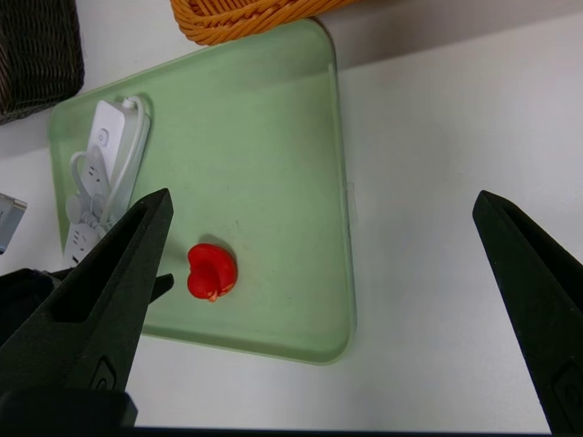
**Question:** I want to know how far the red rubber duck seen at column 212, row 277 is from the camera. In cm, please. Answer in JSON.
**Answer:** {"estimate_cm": 33.5}

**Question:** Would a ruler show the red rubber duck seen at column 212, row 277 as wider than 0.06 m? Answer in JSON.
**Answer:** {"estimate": false}

